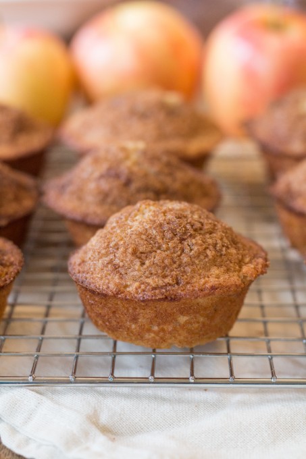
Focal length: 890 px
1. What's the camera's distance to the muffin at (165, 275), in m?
0.366 m
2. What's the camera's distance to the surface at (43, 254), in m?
0.488 m
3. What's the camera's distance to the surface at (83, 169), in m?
0.462 m
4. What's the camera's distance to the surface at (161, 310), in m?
0.370 m
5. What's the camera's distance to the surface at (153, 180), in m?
0.449 m
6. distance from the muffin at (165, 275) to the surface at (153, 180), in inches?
3.7 in
